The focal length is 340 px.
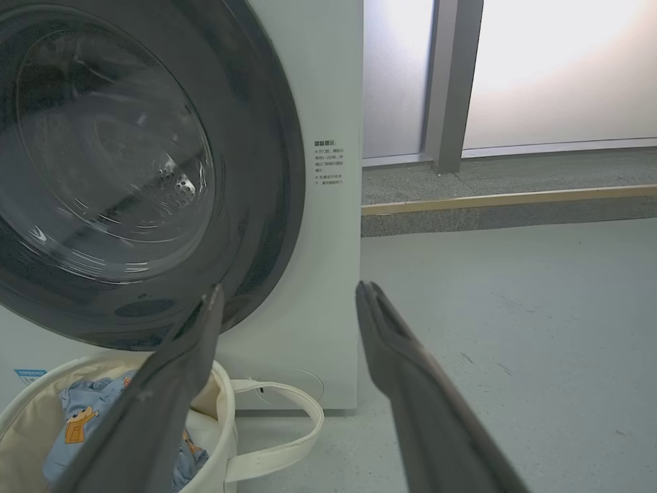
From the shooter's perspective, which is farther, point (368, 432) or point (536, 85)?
point (536, 85)

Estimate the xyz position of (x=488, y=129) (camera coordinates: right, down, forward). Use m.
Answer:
(0.612, -0.448, 1.360)

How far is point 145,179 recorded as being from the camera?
0.400 metres

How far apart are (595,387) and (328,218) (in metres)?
0.623

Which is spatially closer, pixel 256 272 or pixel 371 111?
pixel 256 272

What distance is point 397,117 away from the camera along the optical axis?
1.351 metres

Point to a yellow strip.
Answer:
(536, 199)

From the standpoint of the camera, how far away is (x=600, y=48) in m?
1.235

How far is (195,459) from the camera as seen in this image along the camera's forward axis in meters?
0.407

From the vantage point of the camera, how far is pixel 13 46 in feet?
0.981

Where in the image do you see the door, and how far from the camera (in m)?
[78, 171], 0.392 m

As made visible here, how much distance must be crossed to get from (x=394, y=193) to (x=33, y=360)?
1.049 m

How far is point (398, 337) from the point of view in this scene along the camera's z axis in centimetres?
8.9

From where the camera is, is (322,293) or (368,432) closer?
(322,293)

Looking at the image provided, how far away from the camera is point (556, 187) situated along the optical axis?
1.141 m

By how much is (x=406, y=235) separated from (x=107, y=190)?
0.929m

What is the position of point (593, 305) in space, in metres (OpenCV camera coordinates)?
(0.620, 0.139, 0.848)

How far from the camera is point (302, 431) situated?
572 mm

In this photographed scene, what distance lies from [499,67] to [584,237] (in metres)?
0.647
